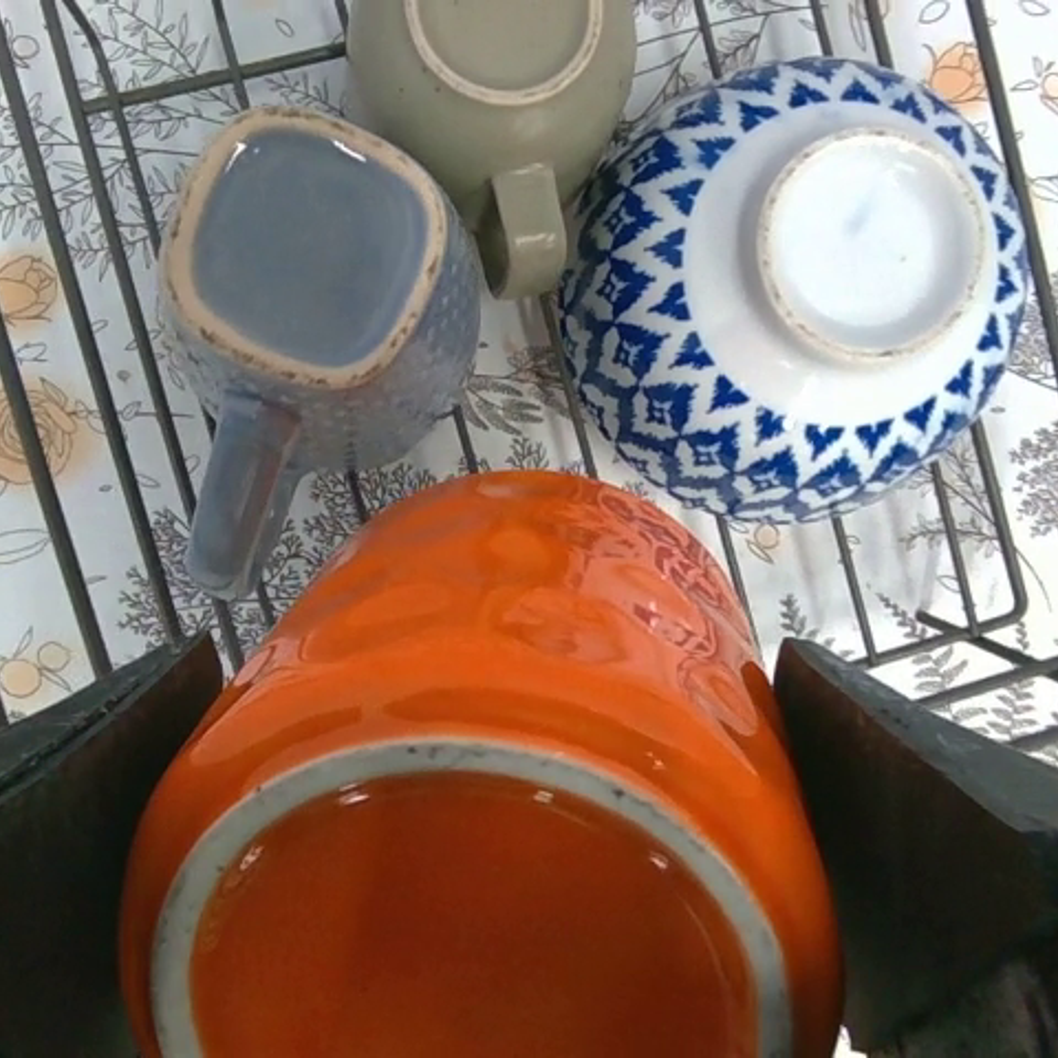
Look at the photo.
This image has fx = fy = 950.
| closest between the grey-blue cup at (318, 258) and the blue-and-white patterned bowl | grey-blue cup |
| the blue-and-white patterned bowl grip opening (mm) | 106 |
| camera proximity the beige cup at (492, 78) vs the orange mug | orange mug |
